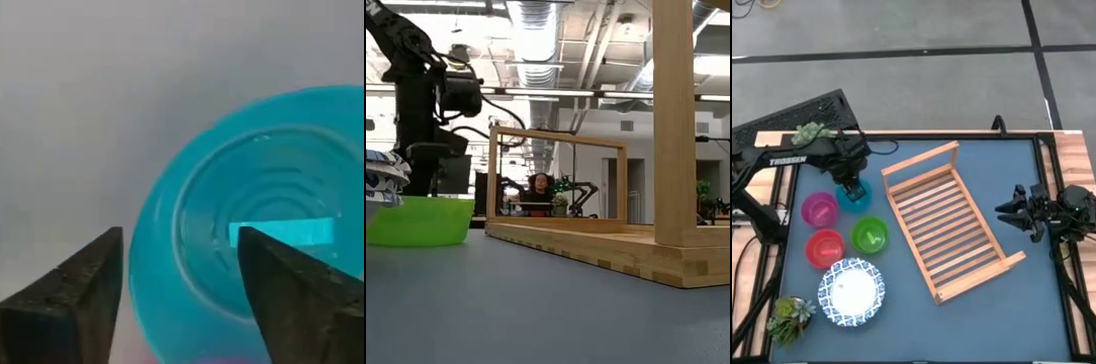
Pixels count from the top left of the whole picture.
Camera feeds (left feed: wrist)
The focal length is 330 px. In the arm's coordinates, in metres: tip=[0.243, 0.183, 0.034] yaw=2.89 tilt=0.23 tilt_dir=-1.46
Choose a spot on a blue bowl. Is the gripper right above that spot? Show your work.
Blue bowl: pixel (281, 202)
Spot straight below the gripper: (181, 224)
Offset right in the picture ≈ 0.039 m
Offset up in the picture ≈ 0.010 m
Picture right, in the arm's axes = (cos(yaw), sin(yaw)) = (cos(2.89), sin(2.89)) = (-0.969, 0.249)
Picture up, in the arm's axes = (-sin(yaw), cos(yaw)) = (-0.249, -0.969)
Move = offset right · picture right + offset up · picture up = 0.039 · (-0.969, 0.249) + 0.010 · (-0.249, -0.969) = (-0.040, 0.000) m
New position = tip + move = (0.243, 0.183) + (-0.040, 0.000) = (0.203, 0.183) m
Distance to move = √((-0.040)² + 0.000²) = 0.040 m
Lined up (within 0.02 m)? 0.040 ≥ 0.02, so no
